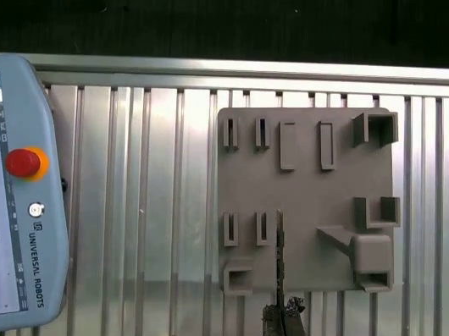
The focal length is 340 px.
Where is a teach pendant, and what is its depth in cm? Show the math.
Position in the image: (23, 227)
Edges: (29, 63), (29, 327)
Span in pixels = 327 − 63 = 264 px
True span ≈ 28.4 cm
Distance from the camera = focal length × true span ÷ span in pixels = 340 × 28.4 ÷ 264 = 36.6 cm
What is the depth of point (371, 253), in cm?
25.6
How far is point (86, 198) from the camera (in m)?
0.393
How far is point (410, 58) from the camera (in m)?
1.237
